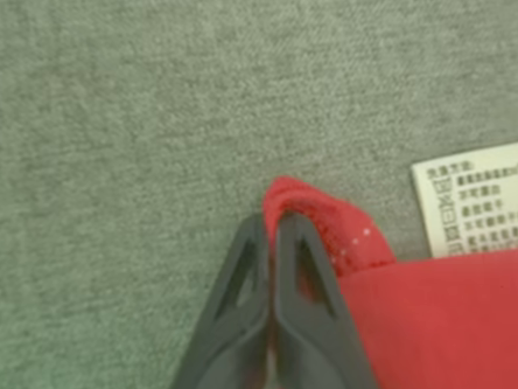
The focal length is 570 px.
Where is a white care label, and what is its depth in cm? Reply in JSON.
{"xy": [484, 199], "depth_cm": 11.4}
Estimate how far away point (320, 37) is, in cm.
11.1
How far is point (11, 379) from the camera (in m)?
0.095
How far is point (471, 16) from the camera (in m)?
0.118
